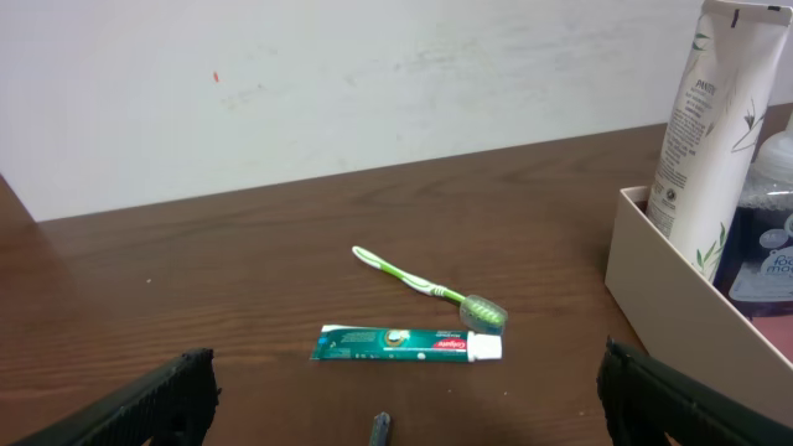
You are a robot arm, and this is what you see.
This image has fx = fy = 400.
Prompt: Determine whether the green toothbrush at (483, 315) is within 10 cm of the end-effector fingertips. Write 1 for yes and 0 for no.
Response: 0

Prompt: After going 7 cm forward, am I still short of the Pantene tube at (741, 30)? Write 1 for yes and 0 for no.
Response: 1

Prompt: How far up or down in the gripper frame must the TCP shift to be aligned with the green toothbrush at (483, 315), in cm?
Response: 12.5 cm down

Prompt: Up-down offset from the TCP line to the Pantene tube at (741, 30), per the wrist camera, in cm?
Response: 7.1 cm up

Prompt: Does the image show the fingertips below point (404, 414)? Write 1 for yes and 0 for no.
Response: 0

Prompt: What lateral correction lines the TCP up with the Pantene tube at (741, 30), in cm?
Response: 17.1 cm to the right

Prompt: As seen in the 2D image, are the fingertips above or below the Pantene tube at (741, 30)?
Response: below

